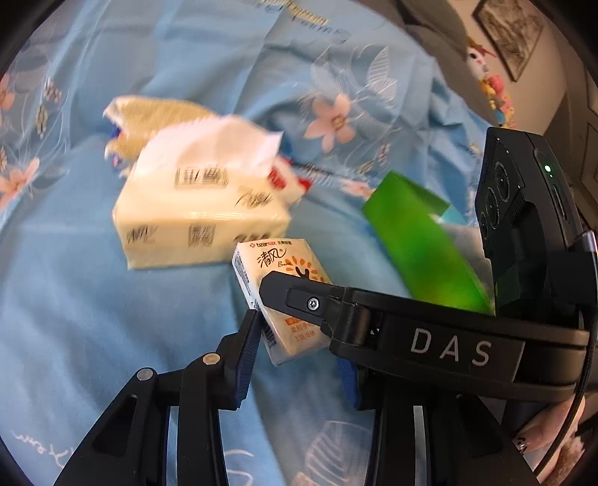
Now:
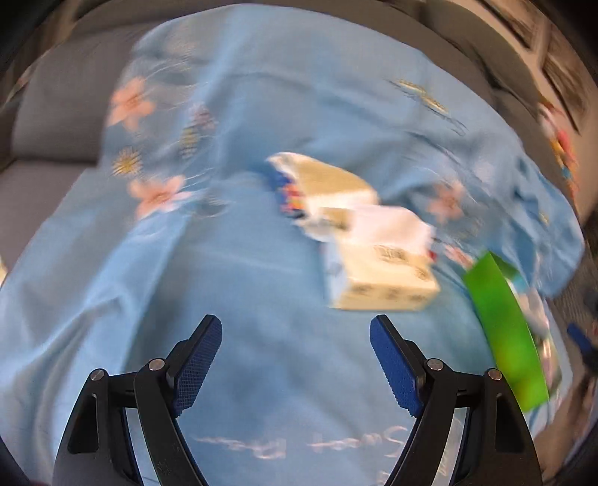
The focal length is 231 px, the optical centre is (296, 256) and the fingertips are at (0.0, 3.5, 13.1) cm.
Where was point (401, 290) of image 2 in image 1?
[210, 227]
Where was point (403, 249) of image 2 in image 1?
[219, 167]
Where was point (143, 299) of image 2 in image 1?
out of view
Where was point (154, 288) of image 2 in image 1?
out of view
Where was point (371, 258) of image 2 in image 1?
[161, 187]
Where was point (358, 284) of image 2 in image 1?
[128, 226]
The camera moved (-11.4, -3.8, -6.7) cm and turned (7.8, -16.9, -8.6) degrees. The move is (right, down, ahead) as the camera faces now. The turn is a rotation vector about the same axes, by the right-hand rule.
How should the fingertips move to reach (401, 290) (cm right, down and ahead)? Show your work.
Same point in image 1: (210, 227)
Lens distortion: too large to triangulate
Estimated depth ≈ 21.4 cm
Right of the camera ≈ 10.6 cm
Down from the camera ≈ 3.5 cm
From the fingertips = (right, down, depth) - fingertips = (10.6, 3.5, 21.4) - (0.0, 3.5, 13.1) = (10.6, 0.0, 8.3) cm
If I closed now, would that point be between the fingertips? no
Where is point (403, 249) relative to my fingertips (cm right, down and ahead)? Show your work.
Same point in image 1: (219, 167)
Lens distortion: too large to triangulate
Estimated depth ≈ 23.7 cm
Right of the camera ≈ 11.8 cm
Down from the camera ≈ -0.7 cm
From the fingertips = (right, down, depth) - fingertips = (11.8, -0.7, 23.7) - (0.0, 3.5, 13.1) = (11.8, -4.2, 10.6) cm
If I closed now, would that point be between the fingertips? no
